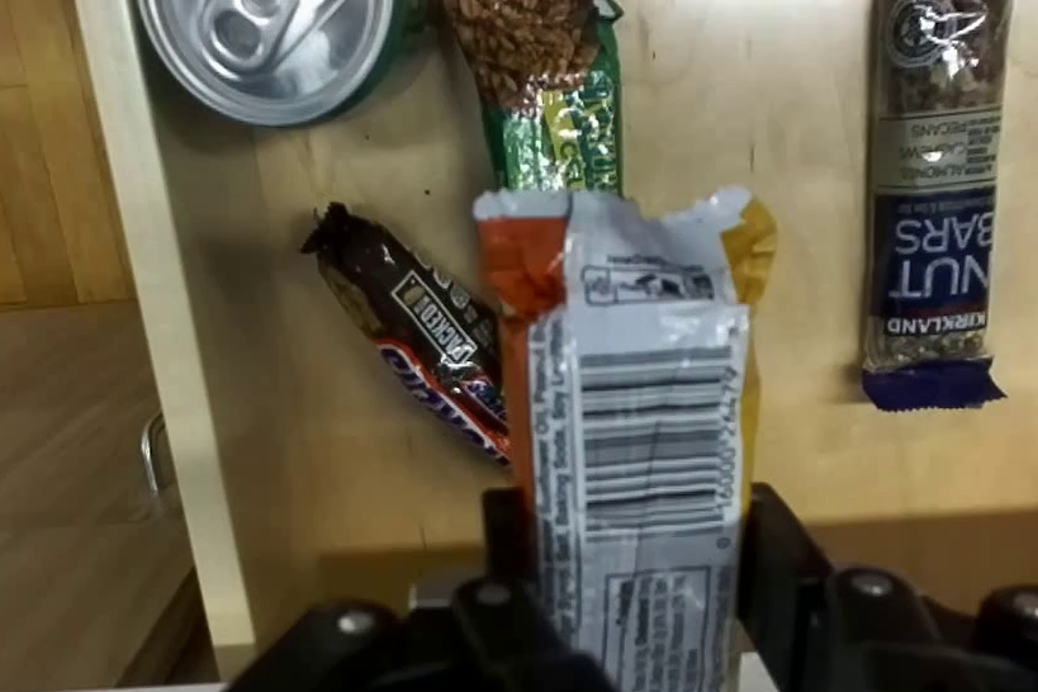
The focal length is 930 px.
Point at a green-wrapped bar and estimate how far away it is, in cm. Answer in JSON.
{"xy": [557, 132], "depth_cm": 27.1}
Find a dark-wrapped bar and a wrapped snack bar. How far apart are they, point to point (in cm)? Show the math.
Dark-wrapped bar: pixel (418, 322), depth ~ 29.4 cm
Wrapped snack bar: pixel (644, 368), depth ~ 14.2 cm
Difference across the image ~ 5.0 cm
Depth difference = 29.4 - 14.2 = 15.2 cm
Straight-line distance = sqrt(difference across the image**2 + depth difference**2) = sqrt(5.0**2 + 15.2**2) = 16.0 cm
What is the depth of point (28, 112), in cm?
97.9
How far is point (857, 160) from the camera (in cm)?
29.7
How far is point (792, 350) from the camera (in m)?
0.320
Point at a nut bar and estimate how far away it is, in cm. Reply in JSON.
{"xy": [933, 241], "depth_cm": 28.6}
